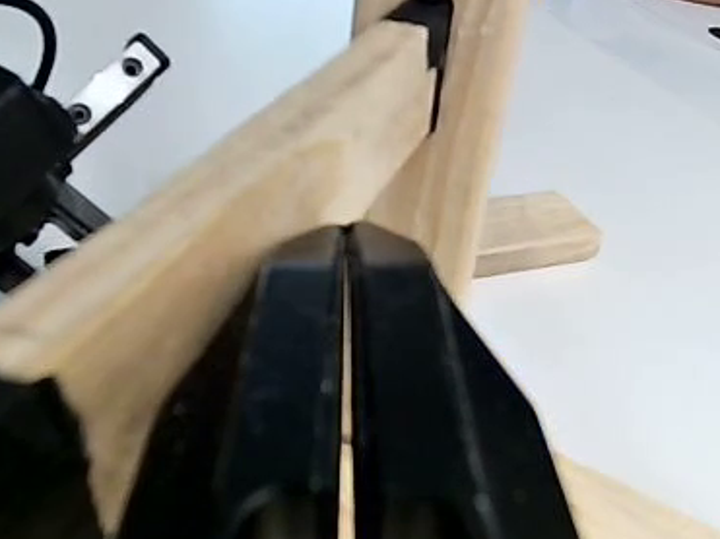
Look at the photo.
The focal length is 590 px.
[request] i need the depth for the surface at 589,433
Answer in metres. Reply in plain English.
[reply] From the viewpoint of this photo, the surface at 589,433 is 0.218 m away.
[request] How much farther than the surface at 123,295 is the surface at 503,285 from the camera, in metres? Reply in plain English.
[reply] Compared with the surface at 123,295, the surface at 503,285 is farther from the lens by 0.204 m.
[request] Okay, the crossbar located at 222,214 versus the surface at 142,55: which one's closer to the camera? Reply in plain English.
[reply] When the crossbar located at 222,214 and the surface at 142,55 are compared by distance to the camera, the closer is the crossbar located at 222,214.
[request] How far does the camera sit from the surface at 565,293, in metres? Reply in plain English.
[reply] Looking through the camera, the surface at 565,293 is about 0.274 m away.
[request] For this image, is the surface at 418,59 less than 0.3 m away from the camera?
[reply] yes
